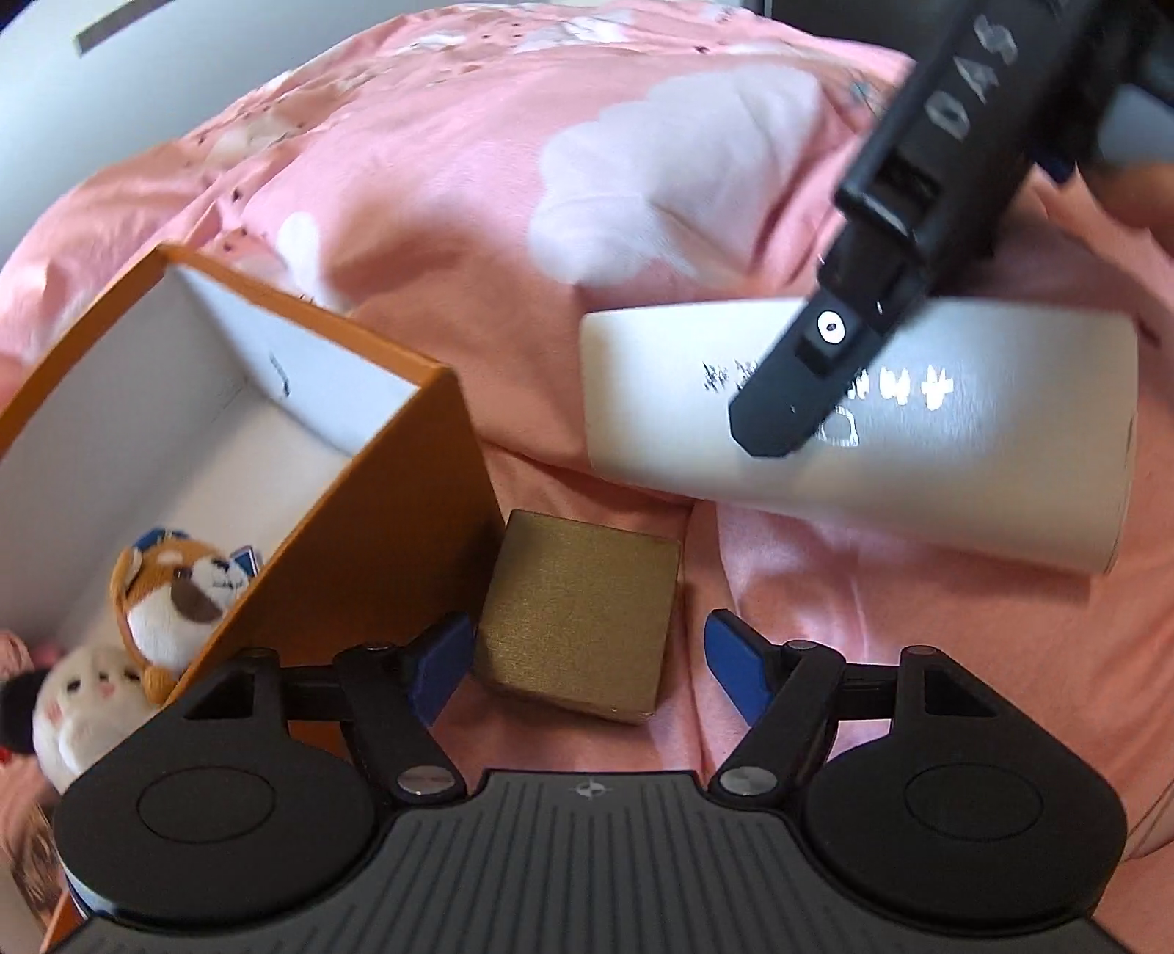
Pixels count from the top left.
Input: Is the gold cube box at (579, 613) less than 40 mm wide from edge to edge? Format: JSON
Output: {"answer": false}
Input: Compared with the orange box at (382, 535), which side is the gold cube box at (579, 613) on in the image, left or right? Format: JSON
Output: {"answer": "right"}
